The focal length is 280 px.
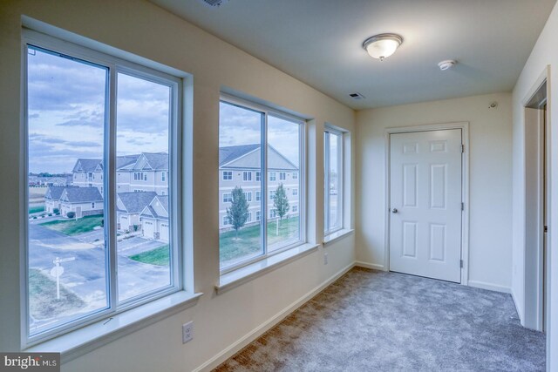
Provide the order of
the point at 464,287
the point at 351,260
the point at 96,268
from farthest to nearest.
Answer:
the point at 351,260
the point at 464,287
the point at 96,268

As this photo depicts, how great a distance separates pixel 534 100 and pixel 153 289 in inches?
131

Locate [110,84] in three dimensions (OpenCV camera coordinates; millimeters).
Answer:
(-975, -590, 1646)

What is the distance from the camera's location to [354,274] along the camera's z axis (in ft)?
13.5

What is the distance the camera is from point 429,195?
3.94 meters

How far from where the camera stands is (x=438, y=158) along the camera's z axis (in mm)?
3867

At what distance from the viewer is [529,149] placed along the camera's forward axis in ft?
8.48

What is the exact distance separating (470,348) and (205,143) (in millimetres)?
2663

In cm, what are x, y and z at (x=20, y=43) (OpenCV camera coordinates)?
(-113, -63, 124)

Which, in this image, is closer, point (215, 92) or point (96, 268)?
point (96, 268)

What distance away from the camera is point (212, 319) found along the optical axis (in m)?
2.07

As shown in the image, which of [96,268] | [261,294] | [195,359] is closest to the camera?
[96,268]

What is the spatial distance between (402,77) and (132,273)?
9.91 ft

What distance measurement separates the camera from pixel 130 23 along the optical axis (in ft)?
5.22

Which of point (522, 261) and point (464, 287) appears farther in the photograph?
point (464, 287)

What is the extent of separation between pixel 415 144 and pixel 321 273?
88.1 inches

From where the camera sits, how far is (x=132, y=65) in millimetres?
1720

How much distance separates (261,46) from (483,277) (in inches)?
149

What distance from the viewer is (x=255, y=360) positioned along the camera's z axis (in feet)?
7.14

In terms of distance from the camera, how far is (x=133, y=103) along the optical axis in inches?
70.2

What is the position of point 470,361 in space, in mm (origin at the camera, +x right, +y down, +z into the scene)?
(1453, 1330, 2160)

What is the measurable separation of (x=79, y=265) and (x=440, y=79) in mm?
3533
